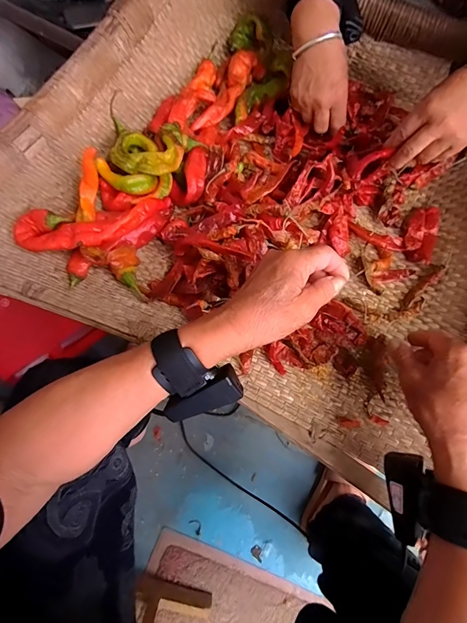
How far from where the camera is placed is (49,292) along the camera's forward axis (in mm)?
394

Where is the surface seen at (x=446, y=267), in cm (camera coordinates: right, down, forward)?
(27.3, -5.5, 42.3)

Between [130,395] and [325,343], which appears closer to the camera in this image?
[130,395]

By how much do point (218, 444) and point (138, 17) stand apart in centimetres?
72.5

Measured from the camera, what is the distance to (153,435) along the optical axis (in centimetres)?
72.6

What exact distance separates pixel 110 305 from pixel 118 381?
16.4 centimetres

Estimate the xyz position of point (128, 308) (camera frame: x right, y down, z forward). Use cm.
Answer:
(-12.3, -0.2, 39.9)

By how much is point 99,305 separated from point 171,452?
44.4cm

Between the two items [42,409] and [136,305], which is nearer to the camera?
[42,409]

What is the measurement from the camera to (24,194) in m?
0.417

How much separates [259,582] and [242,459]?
22.2 cm

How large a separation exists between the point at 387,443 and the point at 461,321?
17.4 cm

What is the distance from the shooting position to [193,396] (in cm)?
29.3

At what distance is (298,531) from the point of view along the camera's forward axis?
671mm

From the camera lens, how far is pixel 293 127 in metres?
0.483

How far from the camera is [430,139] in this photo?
0.390m

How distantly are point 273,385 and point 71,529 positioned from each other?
0.782 ft

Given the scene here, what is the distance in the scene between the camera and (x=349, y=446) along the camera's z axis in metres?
0.352

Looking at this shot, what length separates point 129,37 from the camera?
0.454m

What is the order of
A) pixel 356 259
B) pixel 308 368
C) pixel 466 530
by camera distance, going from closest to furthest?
pixel 466 530 < pixel 308 368 < pixel 356 259

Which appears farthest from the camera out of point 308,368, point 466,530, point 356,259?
point 356,259

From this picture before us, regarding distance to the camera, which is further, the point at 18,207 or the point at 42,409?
the point at 18,207

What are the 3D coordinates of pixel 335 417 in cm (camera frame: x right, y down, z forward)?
(11.4, 11.9, 36.8)
